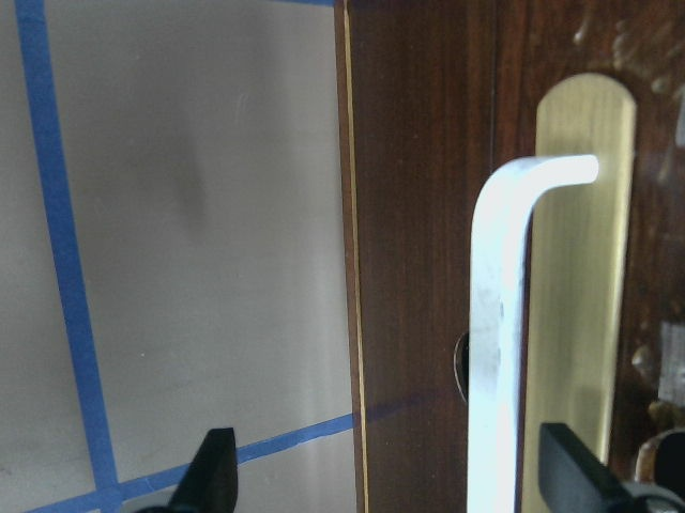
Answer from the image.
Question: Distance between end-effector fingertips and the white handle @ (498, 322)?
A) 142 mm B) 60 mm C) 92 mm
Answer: B

